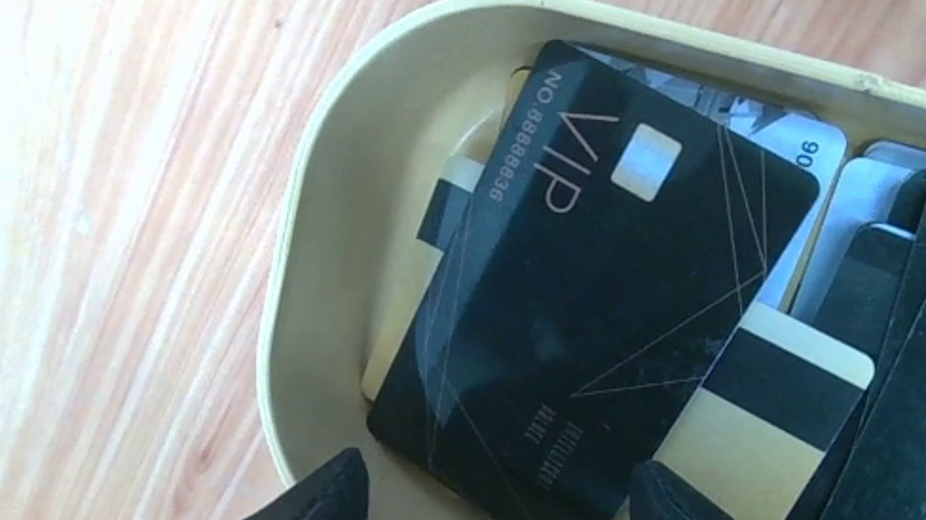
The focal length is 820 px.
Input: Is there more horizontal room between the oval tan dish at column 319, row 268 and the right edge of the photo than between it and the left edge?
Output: yes
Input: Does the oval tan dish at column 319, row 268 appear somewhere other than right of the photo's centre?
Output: yes
